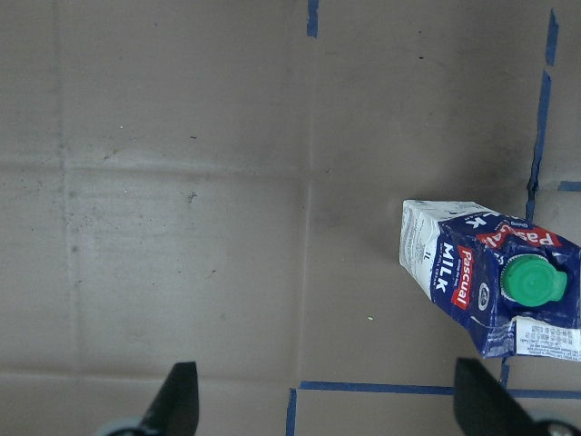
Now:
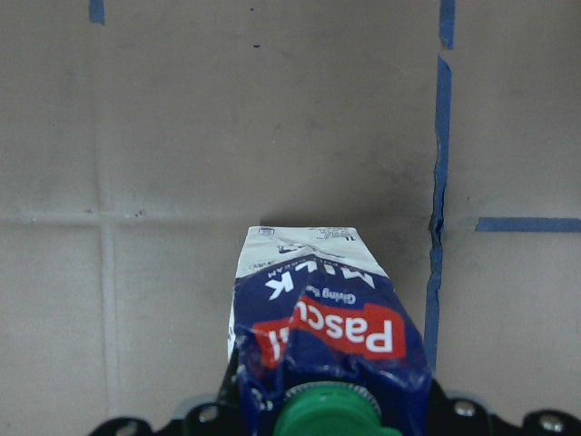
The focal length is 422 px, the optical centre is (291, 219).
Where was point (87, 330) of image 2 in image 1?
[285, 251]
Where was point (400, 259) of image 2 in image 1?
[506, 208]
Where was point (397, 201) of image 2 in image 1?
[507, 168]
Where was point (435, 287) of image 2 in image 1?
hidden
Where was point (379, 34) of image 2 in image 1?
[505, 53]
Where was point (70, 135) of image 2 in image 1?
[286, 114]
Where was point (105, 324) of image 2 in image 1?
[298, 247]
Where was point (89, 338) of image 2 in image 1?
[285, 257]
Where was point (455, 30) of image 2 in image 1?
[556, 52]
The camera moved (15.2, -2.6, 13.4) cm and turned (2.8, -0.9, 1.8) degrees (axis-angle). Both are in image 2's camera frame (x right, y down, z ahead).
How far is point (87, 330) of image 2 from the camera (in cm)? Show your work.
In image 1: (285, 251)
Lens distortion: small
Corrected for the turn = (285, 251) rotated by (-2.8, 0.9, -1.8) degrees = (293, 272)
Parallax in x = 293 − 87 = 206 px
Pixels from centre = 293 − 291 = 2 px
Depth = (focal length × move right − pixels from centre × move ahead) / parallax = (422 × 15.2 − 2 × 13.4) / 206 = (6414.4 − 26.8) / 206 = 6387.6 / 206 = 31.0 cm
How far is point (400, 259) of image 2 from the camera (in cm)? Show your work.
In image 1: (506, 208)
Lens distortion: small
Corrected for the turn = (506, 208) rotated by (-2.8, 0.9, -1.8) degrees = (514, 222)
Parallax in x = 514 − 400 = 114 px
Pixels from centre = 514 − 291 = 223 px
Depth = (focal length × move right − pixels from centre × move ahead) / parallax = (422 × 15.2 − 223 × 13.4) / 114 = (6414.4 − 2988.2) / 114 = 3426.2 / 114 = 30.1 cm
